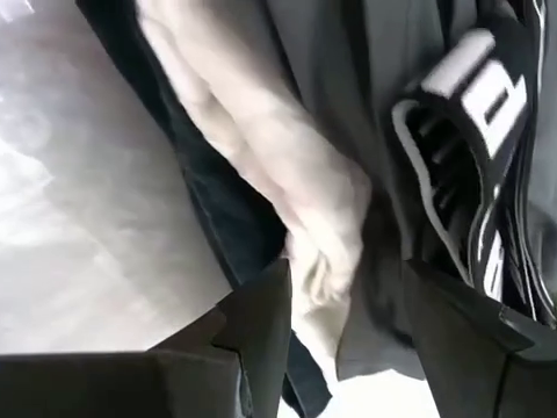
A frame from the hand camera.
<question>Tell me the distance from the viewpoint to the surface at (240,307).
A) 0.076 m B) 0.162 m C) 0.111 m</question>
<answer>A)</answer>
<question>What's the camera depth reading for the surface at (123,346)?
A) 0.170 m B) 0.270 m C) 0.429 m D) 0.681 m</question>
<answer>A)</answer>
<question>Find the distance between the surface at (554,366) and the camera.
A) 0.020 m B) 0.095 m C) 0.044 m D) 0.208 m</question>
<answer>C)</answer>
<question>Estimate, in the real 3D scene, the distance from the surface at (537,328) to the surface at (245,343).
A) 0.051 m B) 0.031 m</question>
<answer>A)</answer>
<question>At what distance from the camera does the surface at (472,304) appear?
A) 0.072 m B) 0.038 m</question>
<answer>A)</answer>
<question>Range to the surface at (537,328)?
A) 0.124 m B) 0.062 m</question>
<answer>B)</answer>
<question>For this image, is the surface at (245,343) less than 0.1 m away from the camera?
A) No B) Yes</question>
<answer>B)</answer>
